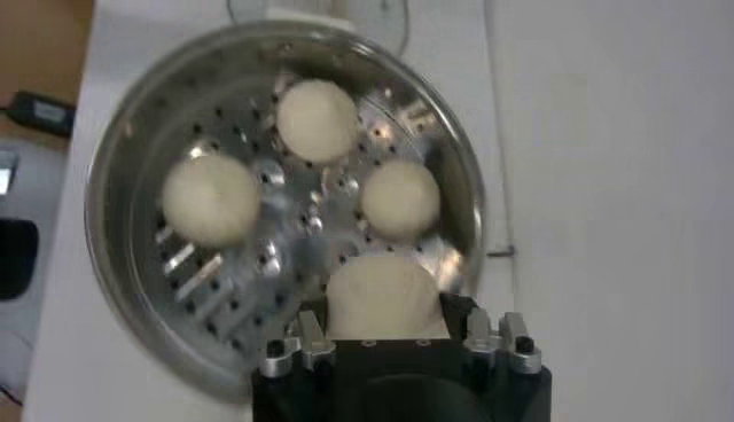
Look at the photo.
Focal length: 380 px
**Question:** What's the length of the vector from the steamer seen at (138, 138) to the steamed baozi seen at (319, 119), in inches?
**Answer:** I'd say 5.7 in.

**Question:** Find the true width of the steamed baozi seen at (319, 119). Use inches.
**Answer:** About 2.9 in across.

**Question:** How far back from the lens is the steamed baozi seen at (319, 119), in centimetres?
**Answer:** The depth is 33.6 cm.

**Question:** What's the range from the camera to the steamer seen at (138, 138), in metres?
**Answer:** Looks like 0.290 m.

